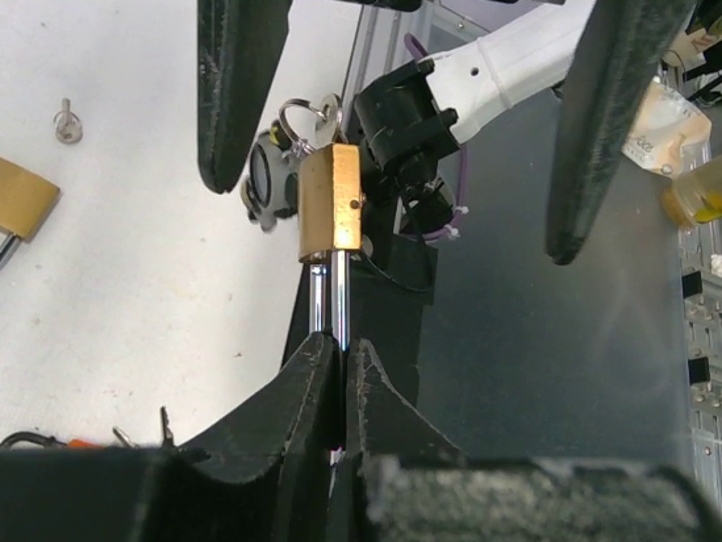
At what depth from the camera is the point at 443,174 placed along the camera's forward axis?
2.105ft

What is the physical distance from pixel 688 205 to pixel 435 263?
1.358 ft

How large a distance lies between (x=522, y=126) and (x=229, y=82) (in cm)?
65.9

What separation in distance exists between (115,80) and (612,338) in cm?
59.6

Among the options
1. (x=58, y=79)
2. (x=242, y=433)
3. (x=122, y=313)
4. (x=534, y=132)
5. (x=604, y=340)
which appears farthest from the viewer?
(x=534, y=132)

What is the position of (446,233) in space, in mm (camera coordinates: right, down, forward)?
(92, -40, 610)

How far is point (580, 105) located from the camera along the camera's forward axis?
0.126 meters

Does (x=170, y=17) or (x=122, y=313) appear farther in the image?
(x=170, y=17)

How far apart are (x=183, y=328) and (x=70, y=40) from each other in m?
0.283

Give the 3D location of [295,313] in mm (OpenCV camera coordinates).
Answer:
(-59, 39, 515)

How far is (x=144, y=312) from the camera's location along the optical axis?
1.515ft

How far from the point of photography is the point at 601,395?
632mm

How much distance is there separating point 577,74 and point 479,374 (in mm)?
467

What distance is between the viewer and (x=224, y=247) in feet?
1.669

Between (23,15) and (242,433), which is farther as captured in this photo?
(23,15)

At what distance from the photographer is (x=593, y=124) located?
0.115 m

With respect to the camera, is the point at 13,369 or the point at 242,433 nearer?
the point at 242,433

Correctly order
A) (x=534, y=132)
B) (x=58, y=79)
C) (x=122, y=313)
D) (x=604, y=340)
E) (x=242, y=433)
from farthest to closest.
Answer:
1. (x=534, y=132)
2. (x=604, y=340)
3. (x=58, y=79)
4. (x=122, y=313)
5. (x=242, y=433)

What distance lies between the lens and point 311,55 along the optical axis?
2.038ft

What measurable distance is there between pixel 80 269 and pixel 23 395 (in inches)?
4.11

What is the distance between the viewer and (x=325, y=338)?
13.6cm

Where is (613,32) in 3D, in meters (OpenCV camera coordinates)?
(0.050, -0.047, 0.114)

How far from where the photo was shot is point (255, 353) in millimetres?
488
